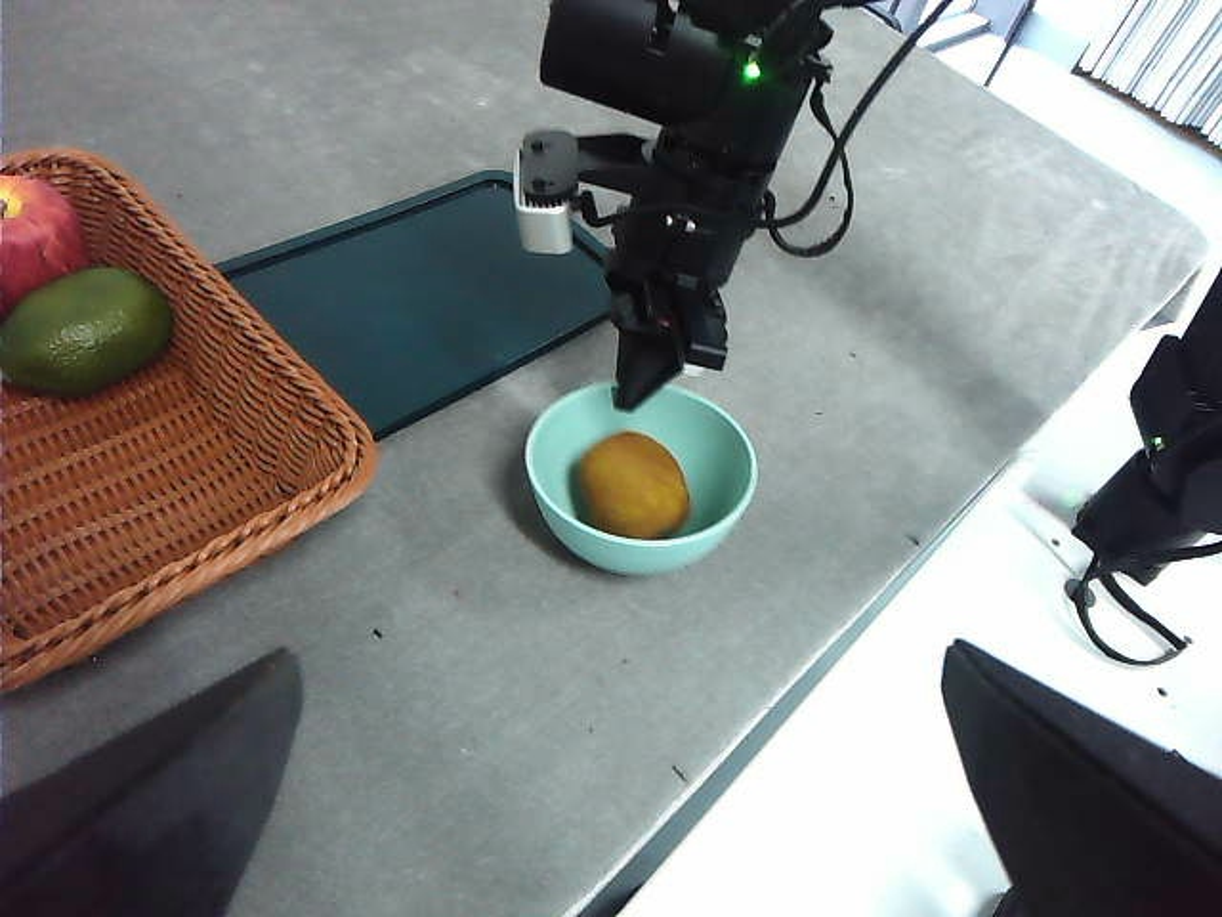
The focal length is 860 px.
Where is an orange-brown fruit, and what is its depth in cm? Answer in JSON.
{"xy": [632, 484], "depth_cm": 45.6}
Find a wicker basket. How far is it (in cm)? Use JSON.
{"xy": [134, 476], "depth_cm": 43.0}
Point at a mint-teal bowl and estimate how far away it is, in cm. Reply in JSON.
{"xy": [547, 476], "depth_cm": 46.2}
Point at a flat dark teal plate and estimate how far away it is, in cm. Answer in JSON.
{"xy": [413, 297], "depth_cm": 56.3}
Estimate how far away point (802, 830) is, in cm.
40.5
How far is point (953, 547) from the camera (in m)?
0.535
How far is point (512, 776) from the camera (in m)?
0.390
